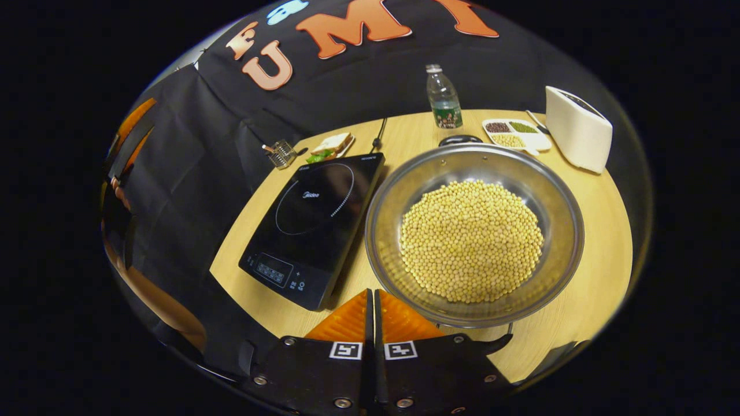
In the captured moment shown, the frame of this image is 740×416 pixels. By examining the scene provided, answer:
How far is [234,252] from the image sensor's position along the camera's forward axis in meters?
0.423

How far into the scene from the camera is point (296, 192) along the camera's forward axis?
0.379 meters

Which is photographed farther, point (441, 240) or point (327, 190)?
point (327, 190)

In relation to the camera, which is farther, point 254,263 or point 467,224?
point 254,263

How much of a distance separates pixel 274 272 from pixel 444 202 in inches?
11.46

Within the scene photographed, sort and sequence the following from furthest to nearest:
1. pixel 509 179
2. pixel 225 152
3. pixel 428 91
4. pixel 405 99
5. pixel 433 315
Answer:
pixel 225 152, pixel 405 99, pixel 428 91, pixel 509 179, pixel 433 315

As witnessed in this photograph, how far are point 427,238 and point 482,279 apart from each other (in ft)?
0.320

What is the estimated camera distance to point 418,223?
10.03 inches

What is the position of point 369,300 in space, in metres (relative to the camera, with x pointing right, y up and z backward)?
(-0.001, -0.069, -0.115)

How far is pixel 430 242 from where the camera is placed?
9.20 inches

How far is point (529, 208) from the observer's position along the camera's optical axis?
191 millimetres

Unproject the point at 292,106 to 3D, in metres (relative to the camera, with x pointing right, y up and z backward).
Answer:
(-0.358, 0.548, -0.656)

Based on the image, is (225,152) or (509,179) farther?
(225,152)

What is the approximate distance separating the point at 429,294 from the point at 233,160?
41.03 inches

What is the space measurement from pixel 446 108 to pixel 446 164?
149 mm

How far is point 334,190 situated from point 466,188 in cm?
22.6

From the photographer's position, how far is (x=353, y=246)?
0.959 ft

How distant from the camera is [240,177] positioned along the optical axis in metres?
0.837

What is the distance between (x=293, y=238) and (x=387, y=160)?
290 millimetres

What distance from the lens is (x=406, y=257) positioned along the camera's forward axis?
231 millimetres

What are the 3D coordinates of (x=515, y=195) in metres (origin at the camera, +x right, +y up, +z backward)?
(0.213, 0.030, -0.210)

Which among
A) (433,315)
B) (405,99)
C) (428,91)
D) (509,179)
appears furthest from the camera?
(405,99)

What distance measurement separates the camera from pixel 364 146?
51.2 cm
